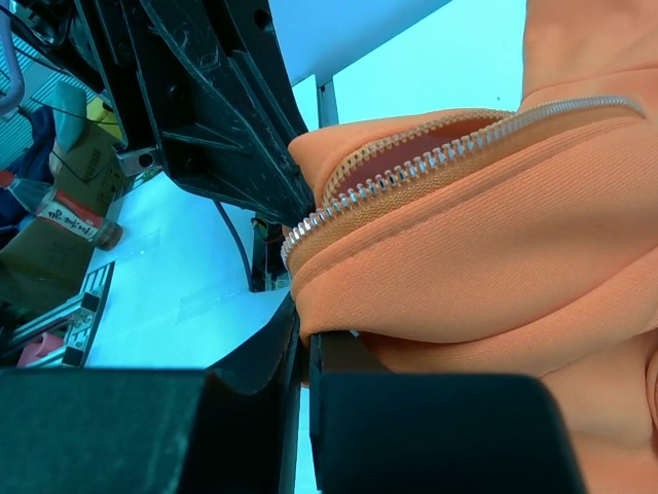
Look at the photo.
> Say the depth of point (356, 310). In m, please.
0.102 m
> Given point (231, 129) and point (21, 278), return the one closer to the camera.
point (231, 129)
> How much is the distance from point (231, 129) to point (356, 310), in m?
0.090 m
